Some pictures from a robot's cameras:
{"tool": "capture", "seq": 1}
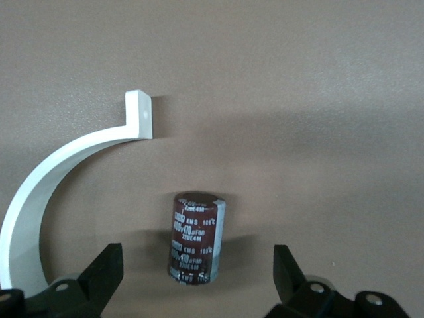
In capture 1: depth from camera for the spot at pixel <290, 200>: 6.4 in.
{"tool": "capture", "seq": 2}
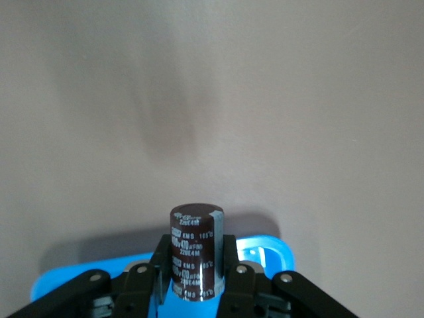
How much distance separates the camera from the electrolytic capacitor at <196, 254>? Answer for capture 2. 5.1 in.
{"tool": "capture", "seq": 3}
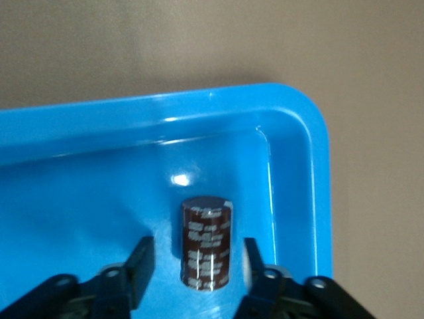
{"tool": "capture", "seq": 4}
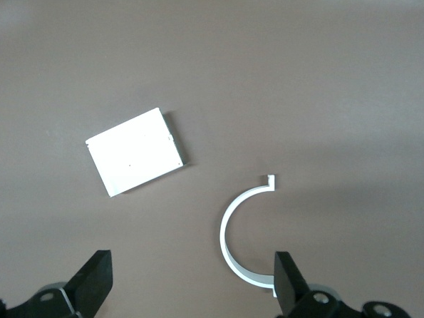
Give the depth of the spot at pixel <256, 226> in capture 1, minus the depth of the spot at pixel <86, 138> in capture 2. -3.0 in.
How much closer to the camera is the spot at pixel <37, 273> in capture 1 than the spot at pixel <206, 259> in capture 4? 12.2 in.
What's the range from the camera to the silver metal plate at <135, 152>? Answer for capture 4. 17.0 in.
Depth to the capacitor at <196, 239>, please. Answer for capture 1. 5.4 in.
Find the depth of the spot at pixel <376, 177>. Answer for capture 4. 17.6 in.
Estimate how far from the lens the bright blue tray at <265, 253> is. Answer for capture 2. 11.3 in.
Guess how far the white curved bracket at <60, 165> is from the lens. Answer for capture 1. 5.4 in.
